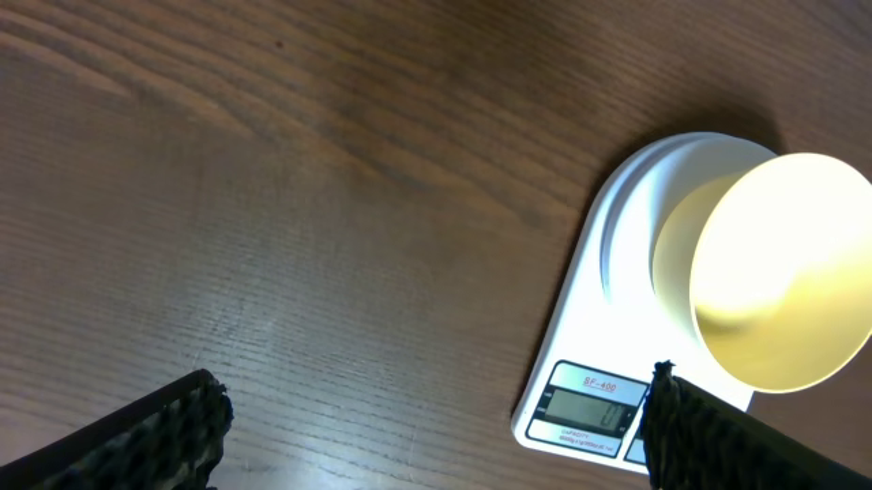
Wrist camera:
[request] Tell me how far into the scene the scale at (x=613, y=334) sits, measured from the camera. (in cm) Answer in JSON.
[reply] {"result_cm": 27}
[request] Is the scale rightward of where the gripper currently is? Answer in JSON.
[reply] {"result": true}
